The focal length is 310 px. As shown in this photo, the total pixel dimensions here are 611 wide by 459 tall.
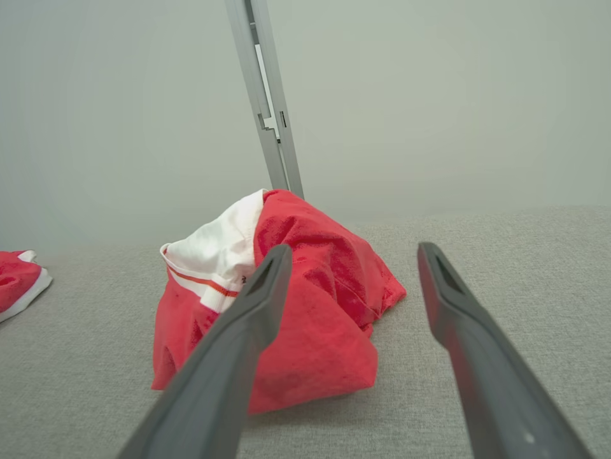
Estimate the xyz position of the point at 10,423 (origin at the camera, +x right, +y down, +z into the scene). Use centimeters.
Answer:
(-23.1, 15.2, 25.8)

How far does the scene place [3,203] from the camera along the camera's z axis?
94.5 centimetres

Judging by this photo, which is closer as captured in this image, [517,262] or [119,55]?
[517,262]

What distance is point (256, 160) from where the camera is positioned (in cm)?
77.3

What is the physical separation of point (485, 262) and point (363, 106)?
1.558ft

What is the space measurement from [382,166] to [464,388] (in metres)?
0.698

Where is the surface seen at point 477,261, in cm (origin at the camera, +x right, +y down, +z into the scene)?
(18.2, 3.4, 31.4)

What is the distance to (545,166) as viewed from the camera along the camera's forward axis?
2.148ft

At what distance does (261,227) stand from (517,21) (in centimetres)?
68.5

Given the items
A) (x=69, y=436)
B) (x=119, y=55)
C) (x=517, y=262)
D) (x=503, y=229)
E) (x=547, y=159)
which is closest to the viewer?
(x=69, y=436)

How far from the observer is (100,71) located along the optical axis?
2.419 feet

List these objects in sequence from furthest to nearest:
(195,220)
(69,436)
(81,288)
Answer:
(195,220)
(81,288)
(69,436)

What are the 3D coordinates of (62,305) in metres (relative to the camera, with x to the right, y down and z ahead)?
(-0.284, 0.089, 0.394)

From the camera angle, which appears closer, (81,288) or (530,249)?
(530,249)

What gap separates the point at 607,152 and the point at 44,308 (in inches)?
41.09

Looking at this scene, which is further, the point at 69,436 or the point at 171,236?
the point at 171,236

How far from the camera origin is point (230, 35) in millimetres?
660

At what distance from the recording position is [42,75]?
0.762 meters

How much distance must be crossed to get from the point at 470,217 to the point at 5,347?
0.557 metres

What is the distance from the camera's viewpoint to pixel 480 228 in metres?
0.376

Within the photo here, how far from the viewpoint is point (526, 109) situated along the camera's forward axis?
61.2cm

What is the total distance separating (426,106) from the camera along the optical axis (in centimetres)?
64.7

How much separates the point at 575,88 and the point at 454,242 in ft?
1.763
